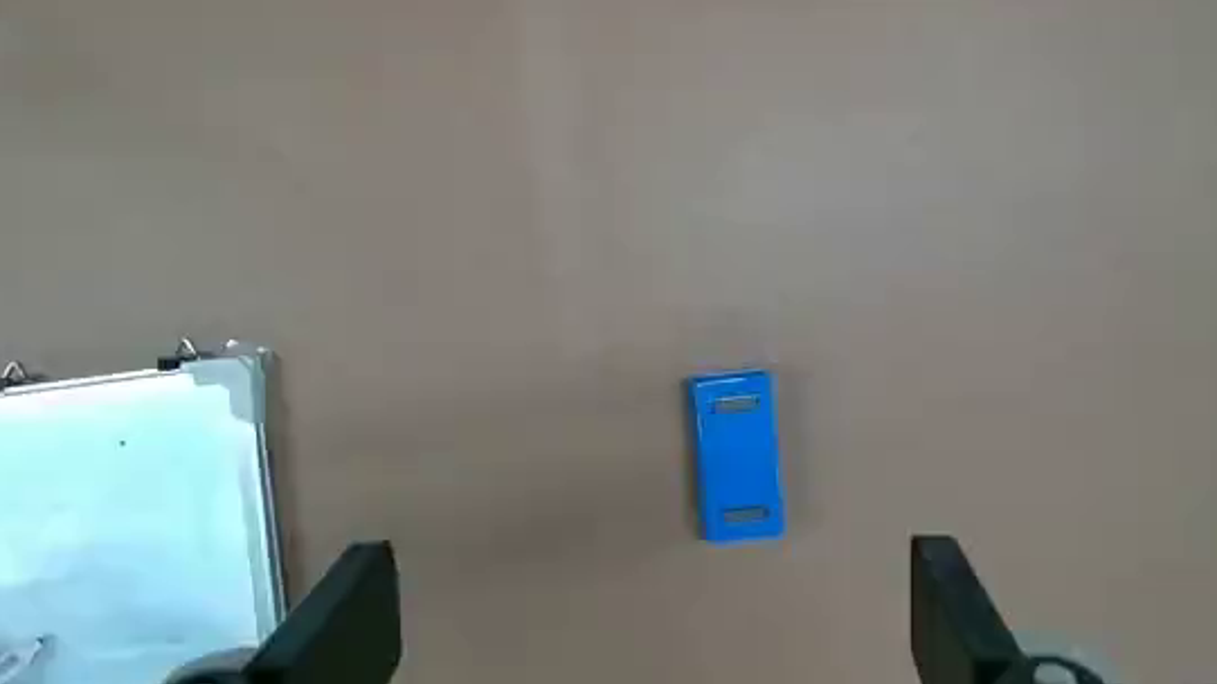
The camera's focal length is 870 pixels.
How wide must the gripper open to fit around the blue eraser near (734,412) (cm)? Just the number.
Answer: 5.4
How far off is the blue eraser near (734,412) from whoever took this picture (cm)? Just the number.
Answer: 56.8
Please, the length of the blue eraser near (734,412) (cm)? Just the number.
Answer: 11.0
